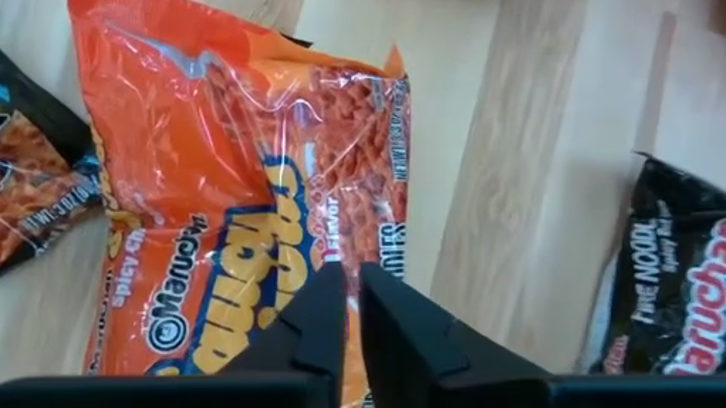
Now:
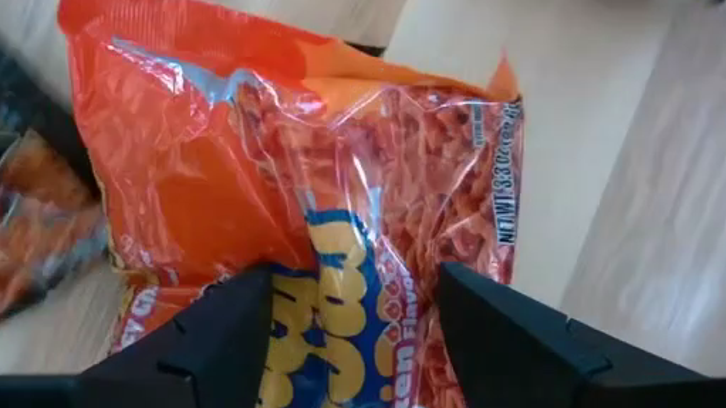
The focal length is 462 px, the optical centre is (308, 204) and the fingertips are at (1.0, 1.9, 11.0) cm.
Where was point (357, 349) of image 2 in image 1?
[300, 253]
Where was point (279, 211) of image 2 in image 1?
[240, 160]
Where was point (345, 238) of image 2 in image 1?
[289, 176]
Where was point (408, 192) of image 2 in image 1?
[332, 145]
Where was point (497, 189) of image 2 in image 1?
[393, 142]
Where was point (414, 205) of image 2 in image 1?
[337, 154]
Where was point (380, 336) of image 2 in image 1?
[311, 246]
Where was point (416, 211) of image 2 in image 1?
[339, 158]
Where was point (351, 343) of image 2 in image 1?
[297, 249]
